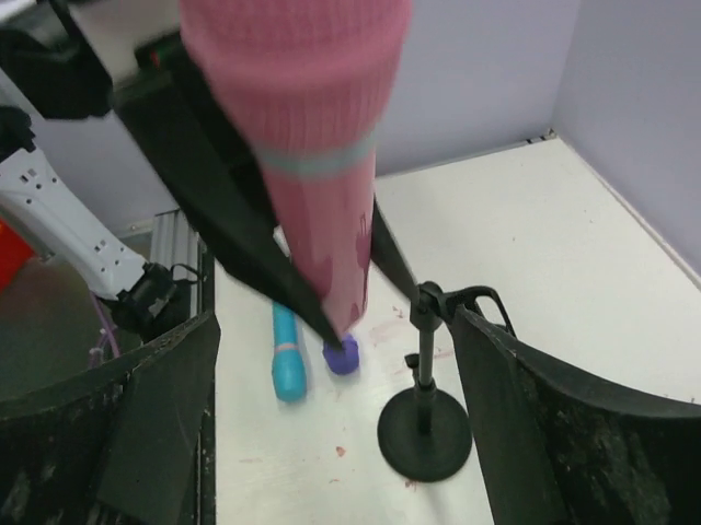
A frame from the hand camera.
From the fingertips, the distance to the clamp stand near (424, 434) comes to 43 centimeters.
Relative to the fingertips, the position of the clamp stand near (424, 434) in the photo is lower.
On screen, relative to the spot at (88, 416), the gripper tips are higher.
